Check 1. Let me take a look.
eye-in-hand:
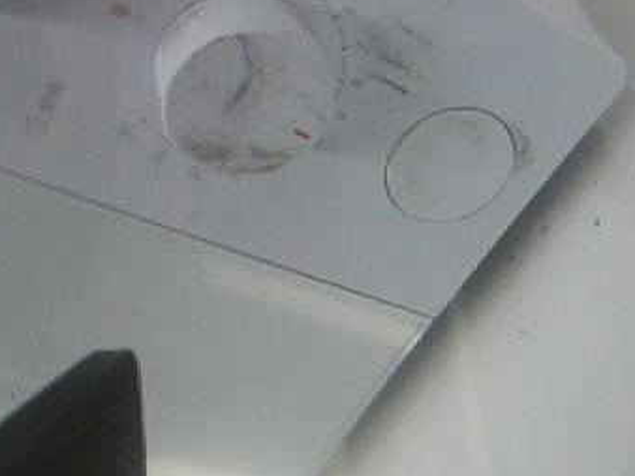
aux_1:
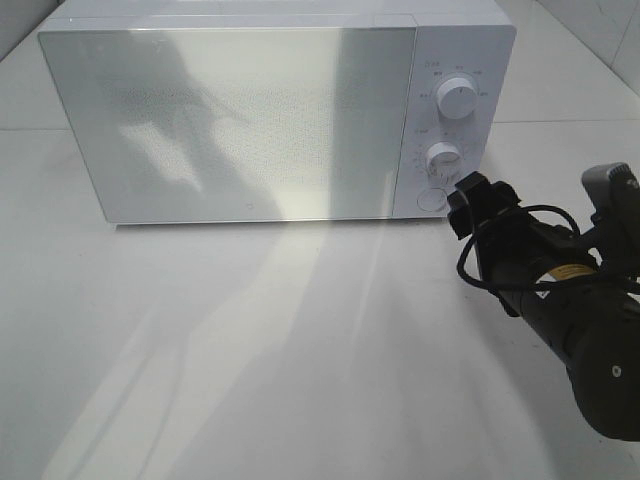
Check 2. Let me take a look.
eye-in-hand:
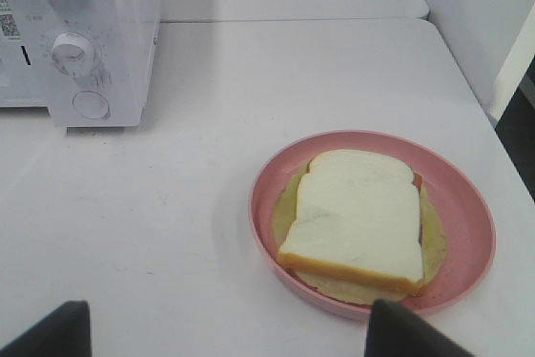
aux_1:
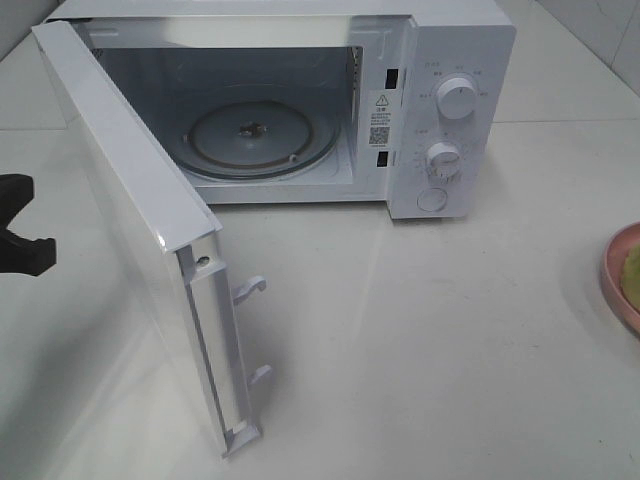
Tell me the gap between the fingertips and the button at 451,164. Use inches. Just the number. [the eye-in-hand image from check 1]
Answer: 5.1
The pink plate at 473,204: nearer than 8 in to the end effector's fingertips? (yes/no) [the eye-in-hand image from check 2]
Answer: No.
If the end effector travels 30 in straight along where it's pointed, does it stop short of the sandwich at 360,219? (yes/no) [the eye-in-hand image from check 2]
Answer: No.
